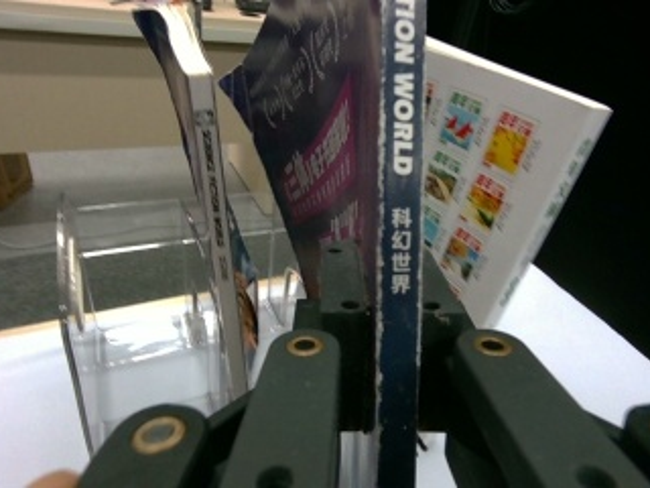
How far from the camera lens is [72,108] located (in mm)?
1302

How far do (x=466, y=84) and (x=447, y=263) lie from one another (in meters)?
0.108

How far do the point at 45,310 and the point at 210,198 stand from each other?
136.0 cm

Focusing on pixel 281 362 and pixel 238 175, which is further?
pixel 238 175

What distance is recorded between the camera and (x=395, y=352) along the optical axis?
6.9 cm

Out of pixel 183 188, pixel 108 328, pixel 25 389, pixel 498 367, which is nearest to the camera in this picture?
pixel 498 367

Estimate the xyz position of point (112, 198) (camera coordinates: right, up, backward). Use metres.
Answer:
(-0.861, 0.186, -1.801)

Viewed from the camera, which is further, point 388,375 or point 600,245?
point 600,245

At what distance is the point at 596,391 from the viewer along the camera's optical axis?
403 millimetres

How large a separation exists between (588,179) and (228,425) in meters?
1.241

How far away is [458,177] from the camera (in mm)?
261

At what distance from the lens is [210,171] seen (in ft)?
0.492

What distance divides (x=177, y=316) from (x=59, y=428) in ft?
0.419

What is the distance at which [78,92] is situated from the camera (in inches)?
50.49

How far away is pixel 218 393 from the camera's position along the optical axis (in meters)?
0.344

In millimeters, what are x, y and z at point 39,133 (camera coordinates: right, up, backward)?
(-839, 326, -1305)

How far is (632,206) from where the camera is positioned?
0.991 meters
